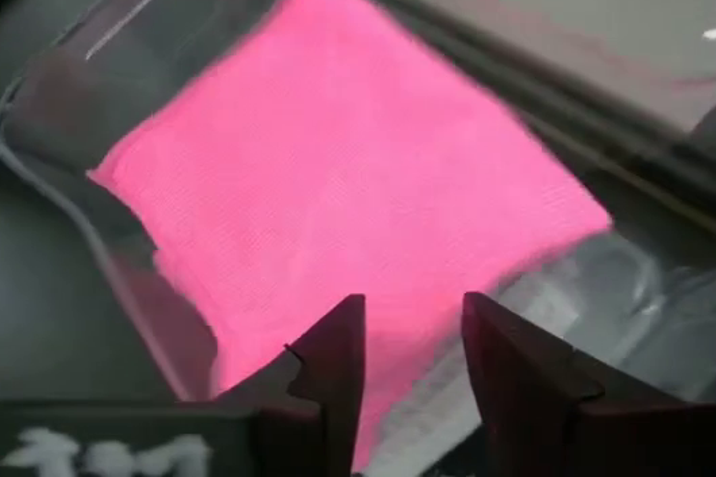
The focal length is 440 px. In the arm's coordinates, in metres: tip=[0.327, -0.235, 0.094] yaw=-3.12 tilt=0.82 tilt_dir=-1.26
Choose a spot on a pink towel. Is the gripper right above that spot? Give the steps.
Pink towel: pixel (334, 174)
Going straight down, the gripper lands at: (434, 334)
Gap right in the image ≈ -0.036 m
Gap up in the image ≈ 0.065 m
Image right, in the arm's axes = (cos(yaw), sin(yaw)) = (cos(-3.12), sin(-3.12)) = (-1.000, -0.022)
Image up, in the arm's axes = (-sin(yaw), cos(yaw)) = (0.022, -1.000)
Move = gap right × image right + gap up × image up = -0.036 × (-1.000, -0.022) + 0.065 × (0.022, -1.000) = (0.037, -0.064) m
Goal = tip + move = (0.327, -0.235) + (0.037, -0.064) = (0.364, -0.299) m
Distance to move = √(0.037² + (-0.064)²) = 0.074 m
Lined up (within 0.02 m)? 0.074 ≥ 0.02, so no
